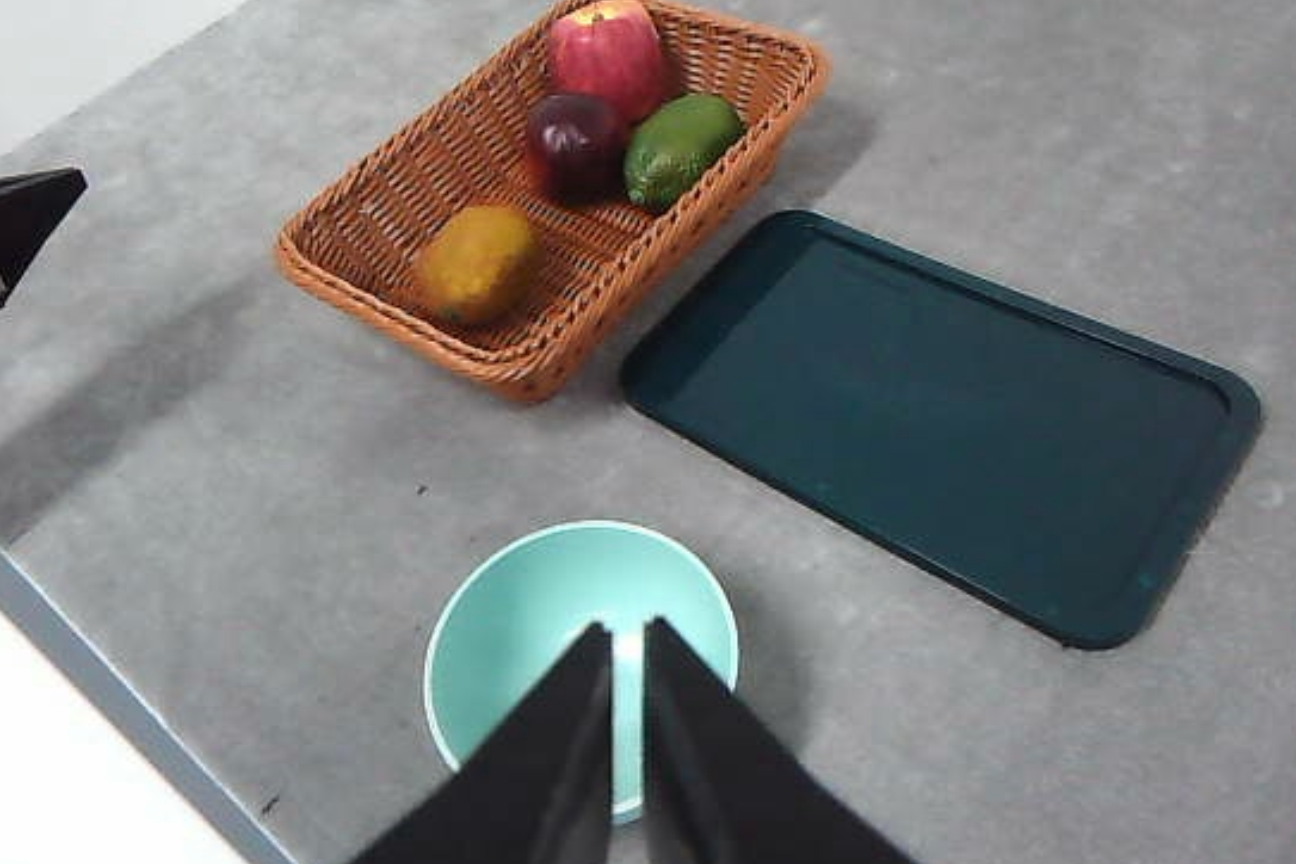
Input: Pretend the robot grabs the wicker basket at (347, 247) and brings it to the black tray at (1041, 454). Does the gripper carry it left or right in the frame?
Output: Right.
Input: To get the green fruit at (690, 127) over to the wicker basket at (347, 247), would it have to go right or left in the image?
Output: Left.
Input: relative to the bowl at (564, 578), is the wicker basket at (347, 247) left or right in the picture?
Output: Left.
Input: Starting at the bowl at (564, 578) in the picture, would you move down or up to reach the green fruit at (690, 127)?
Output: Up.
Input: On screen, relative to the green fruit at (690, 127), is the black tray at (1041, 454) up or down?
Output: Down.
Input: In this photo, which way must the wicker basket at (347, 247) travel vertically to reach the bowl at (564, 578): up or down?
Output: Down.
